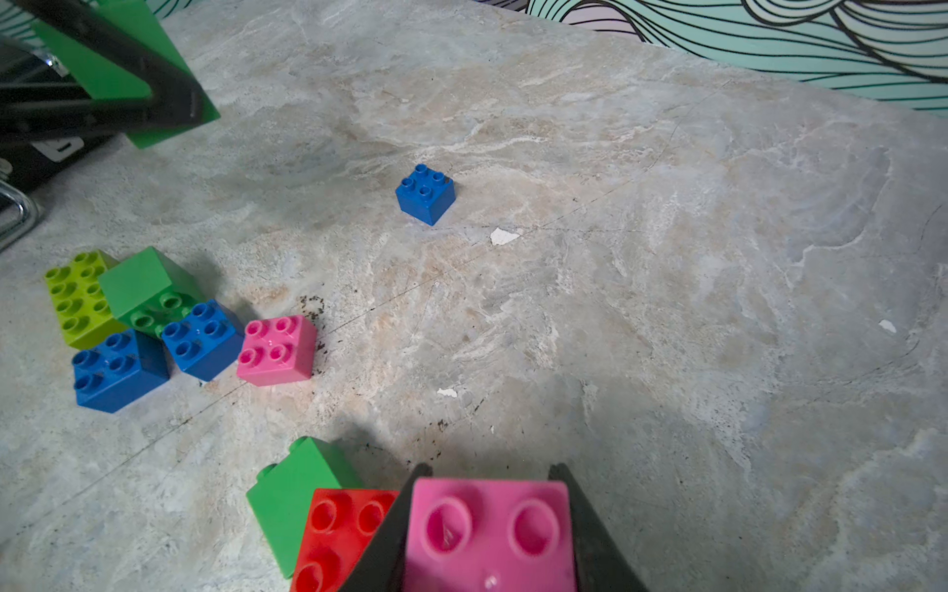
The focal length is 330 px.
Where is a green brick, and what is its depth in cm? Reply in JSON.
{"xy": [314, 467], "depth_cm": 14.5}
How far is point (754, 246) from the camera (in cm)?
24.4
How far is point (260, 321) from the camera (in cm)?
18.9
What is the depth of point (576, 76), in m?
0.36
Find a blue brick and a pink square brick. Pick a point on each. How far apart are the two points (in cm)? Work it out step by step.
Blue brick: at (426, 192), depth ≈ 24.4 cm
Pink square brick: at (489, 531), depth ≈ 6.4 cm
Gap in the image plane ≈ 12.0 cm
Depth gap = 24.4 − 6.4 = 18.0 cm
Total distance = √(gap in the image plane² + depth gap²) = √(12.0² + 18.0²) = 21.6 cm
